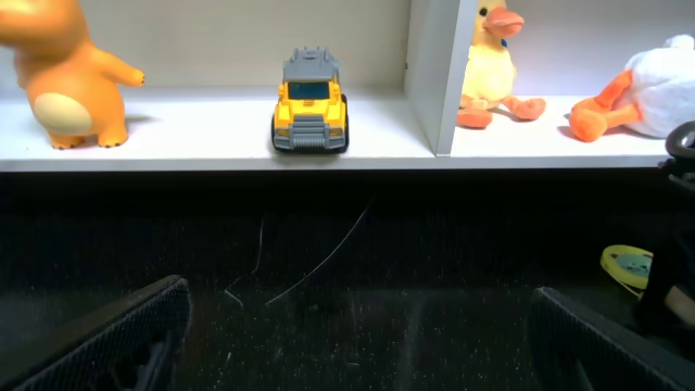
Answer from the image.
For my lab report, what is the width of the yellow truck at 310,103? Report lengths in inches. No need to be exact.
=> It measures about 2 in.
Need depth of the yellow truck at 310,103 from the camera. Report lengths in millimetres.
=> Looks like 275 mm.
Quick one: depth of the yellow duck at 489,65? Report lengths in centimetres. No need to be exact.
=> Approximately 34 cm.
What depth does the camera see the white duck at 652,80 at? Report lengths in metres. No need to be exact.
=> Estimated at 0.30 m.
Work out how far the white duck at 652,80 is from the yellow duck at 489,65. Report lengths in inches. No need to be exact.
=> Around 5 in.
